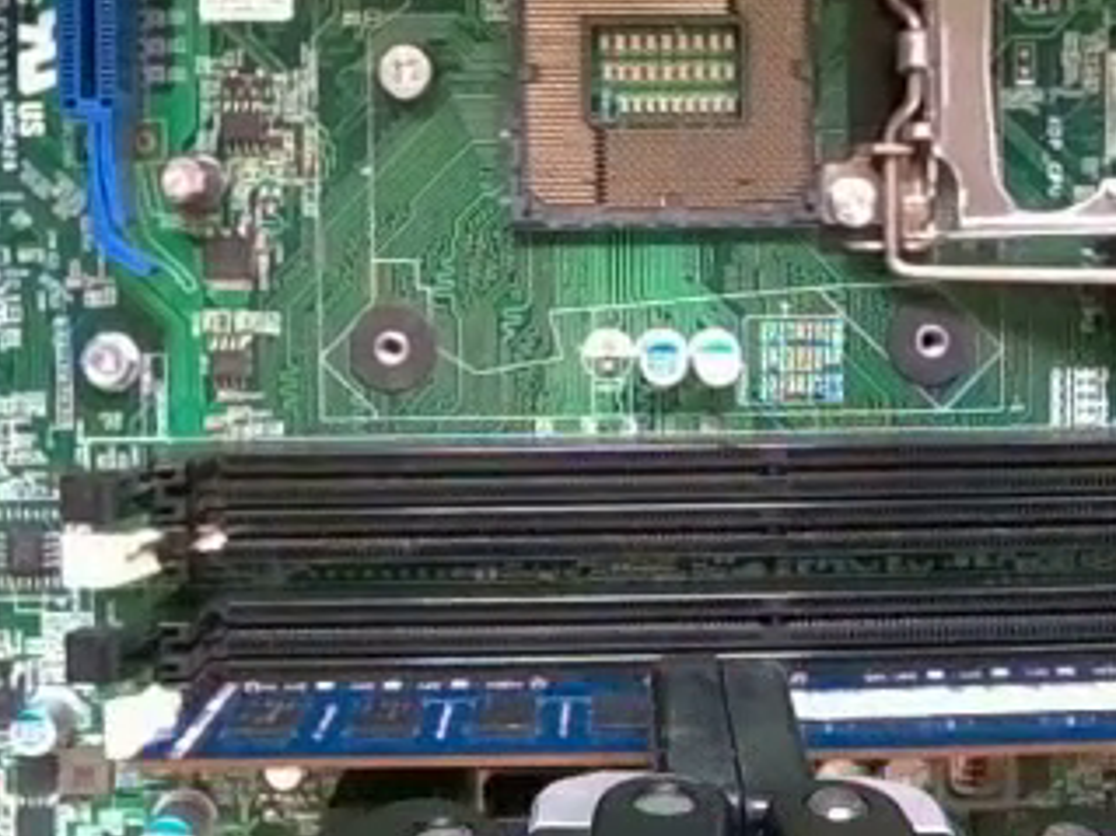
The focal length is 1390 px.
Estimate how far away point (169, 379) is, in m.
0.192
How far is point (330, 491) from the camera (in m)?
0.187
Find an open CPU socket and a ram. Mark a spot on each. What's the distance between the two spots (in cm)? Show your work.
Open CPU socket: pixel (673, 71), depth ≈ 19.1 cm
Ram: pixel (407, 718), depth ≈ 17.8 cm
Offset in the image plane ≈ 9.2 cm
Depth offset = 19.1 - 17.8 = 1.3 cm
Total distance = sqrt(offset in the image plane^2 + depth offset^2) = sqrt(9.2^2 + 1.3^2) = 9.3 cm
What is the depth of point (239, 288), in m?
0.191
